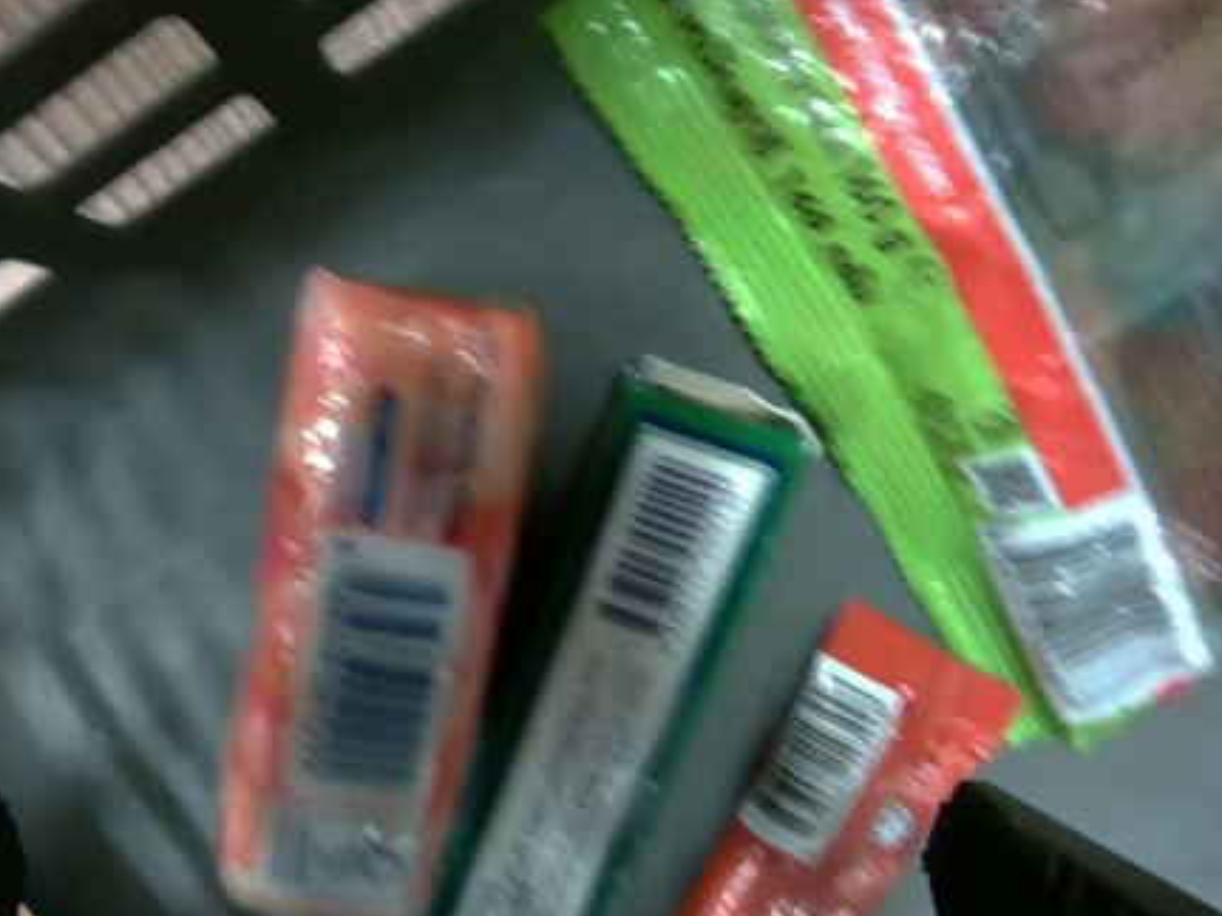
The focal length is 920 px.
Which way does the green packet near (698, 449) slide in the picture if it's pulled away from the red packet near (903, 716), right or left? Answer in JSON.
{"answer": "left"}
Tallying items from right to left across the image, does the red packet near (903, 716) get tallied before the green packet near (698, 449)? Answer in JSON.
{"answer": "yes"}
